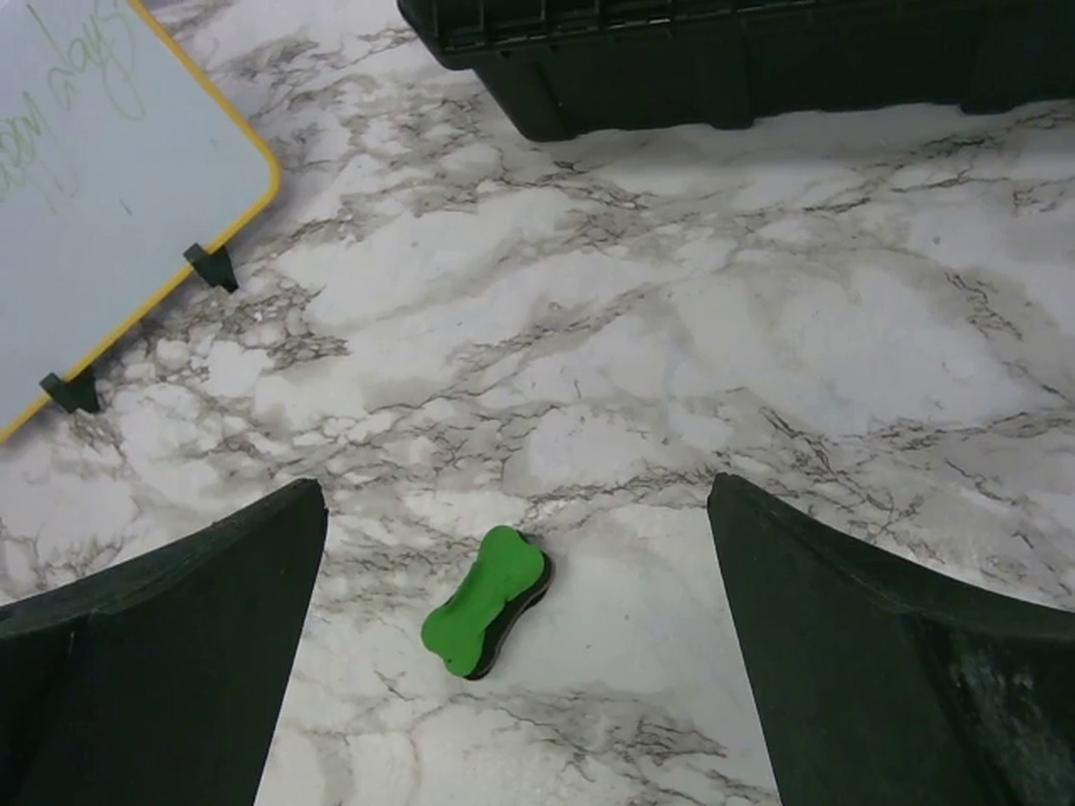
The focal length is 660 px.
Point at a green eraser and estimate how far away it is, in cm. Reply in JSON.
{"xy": [509, 578], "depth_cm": 31.9}
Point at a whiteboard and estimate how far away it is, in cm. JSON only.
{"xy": [128, 160], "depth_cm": 43.9}
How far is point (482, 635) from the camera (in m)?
0.317
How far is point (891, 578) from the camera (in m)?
0.088
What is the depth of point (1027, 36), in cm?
26.5
